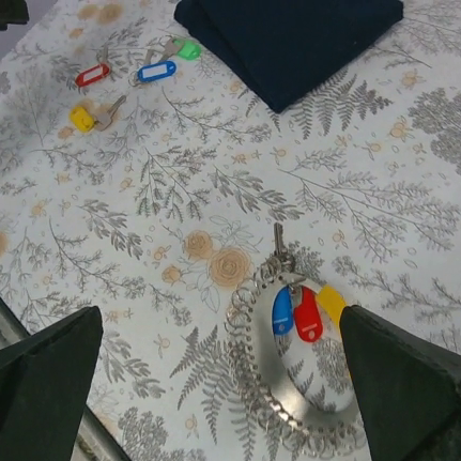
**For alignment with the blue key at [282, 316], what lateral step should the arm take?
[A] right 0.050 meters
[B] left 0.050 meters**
A

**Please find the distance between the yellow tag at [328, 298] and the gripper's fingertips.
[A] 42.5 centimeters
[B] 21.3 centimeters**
B

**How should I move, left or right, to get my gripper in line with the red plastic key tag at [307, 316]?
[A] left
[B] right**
B

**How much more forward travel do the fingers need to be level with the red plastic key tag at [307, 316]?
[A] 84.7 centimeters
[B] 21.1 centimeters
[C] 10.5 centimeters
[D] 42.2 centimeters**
C

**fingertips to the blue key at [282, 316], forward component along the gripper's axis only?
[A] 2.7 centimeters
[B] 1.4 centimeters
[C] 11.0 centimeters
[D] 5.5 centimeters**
C

